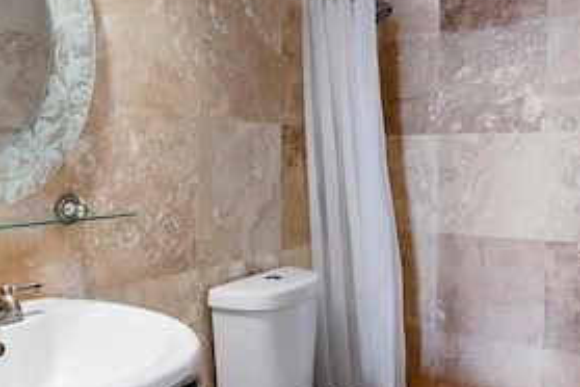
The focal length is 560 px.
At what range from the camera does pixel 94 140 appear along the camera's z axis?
1.37 metres

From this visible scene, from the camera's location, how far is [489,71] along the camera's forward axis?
2380 millimetres

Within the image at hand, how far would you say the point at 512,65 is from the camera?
234 cm

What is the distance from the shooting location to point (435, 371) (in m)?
2.54

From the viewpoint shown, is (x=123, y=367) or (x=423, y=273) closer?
(x=123, y=367)

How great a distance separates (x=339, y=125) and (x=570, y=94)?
940 mm

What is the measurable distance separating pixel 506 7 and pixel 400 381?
1.58 meters

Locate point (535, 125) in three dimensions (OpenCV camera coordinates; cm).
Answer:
(100, -28, 230)

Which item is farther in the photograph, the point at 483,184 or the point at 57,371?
the point at 483,184

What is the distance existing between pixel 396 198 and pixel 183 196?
128 centimetres

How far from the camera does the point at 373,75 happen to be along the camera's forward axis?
2084 mm

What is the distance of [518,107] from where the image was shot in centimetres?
233

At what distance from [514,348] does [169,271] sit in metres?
1.55

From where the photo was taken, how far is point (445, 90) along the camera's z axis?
2.47 metres

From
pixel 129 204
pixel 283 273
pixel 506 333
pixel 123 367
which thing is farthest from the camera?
pixel 506 333

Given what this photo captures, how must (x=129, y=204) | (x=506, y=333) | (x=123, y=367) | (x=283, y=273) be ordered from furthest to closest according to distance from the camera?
(x=506, y=333) → (x=283, y=273) → (x=129, y=204) → (x=123, y=367)

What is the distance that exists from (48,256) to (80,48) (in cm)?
49

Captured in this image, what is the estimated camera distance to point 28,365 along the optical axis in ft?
3.63

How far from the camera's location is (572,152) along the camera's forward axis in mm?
2241

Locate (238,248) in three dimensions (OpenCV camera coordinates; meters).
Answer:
(-0.17, 0.18, 1.83)

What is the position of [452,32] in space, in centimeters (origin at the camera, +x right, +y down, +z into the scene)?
(71, -71, 245)

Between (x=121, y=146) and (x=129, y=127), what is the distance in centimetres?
6

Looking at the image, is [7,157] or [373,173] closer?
[7,157]
